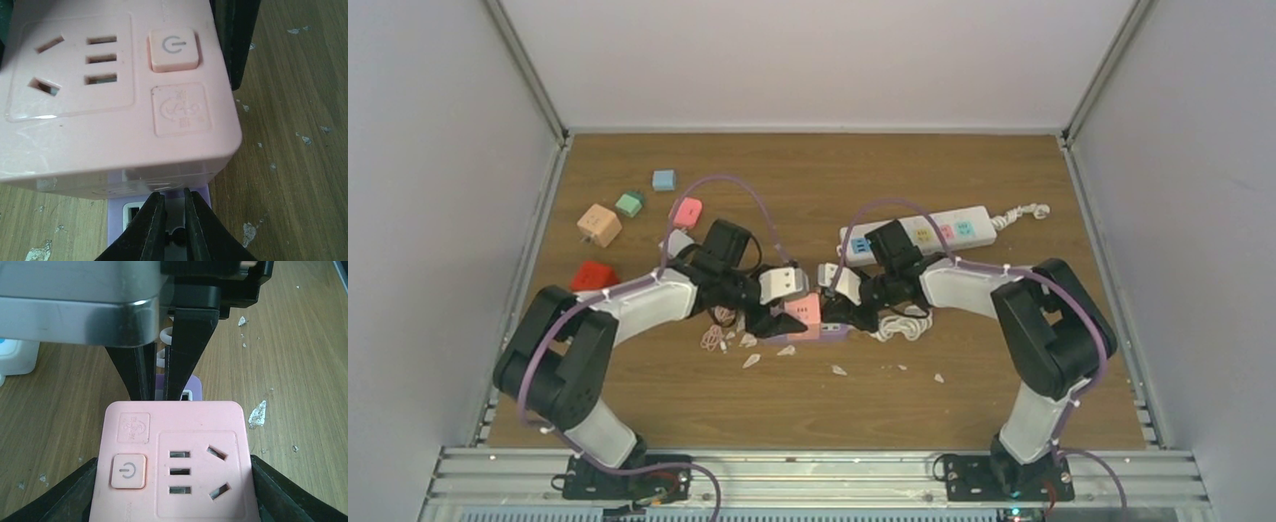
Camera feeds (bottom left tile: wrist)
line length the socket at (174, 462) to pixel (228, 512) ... 0.025 metres
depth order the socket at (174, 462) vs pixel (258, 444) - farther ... pixel (258, 444)
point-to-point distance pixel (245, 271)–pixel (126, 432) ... 0.084 metres
